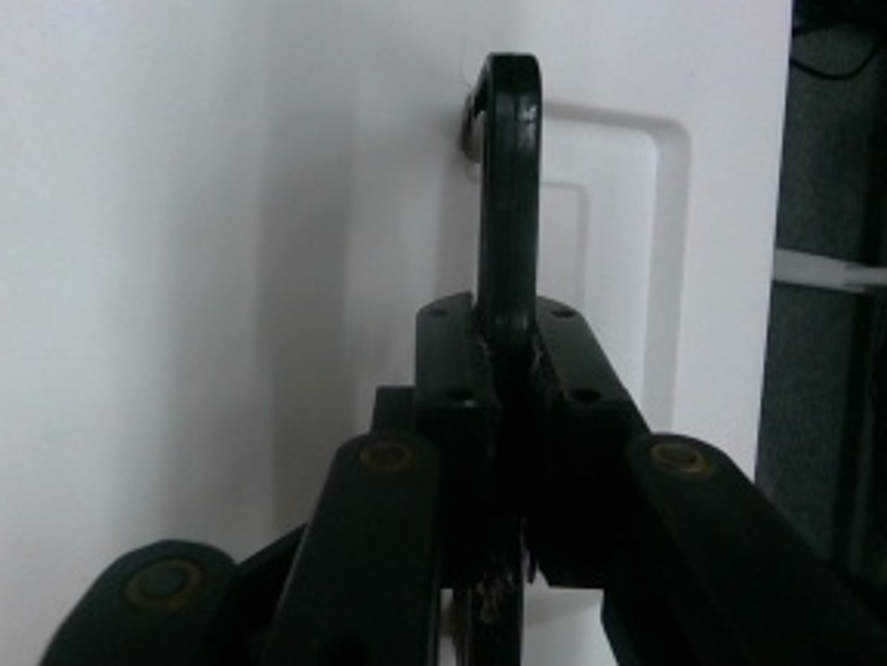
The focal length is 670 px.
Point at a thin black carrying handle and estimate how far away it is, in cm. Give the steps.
Pixel: (503, 103)
Edge pixels: (502, 57), (502, 377)
Size in pixels = 377 - 57 = 320 px
True size ≈ 4.3 cm
Depth = focal length × true size / size in pixels = 670 × 4.3 / 320 = 9.0 cm
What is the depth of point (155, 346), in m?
0.156
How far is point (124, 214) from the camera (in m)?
0.146
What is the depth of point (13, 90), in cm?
12.8
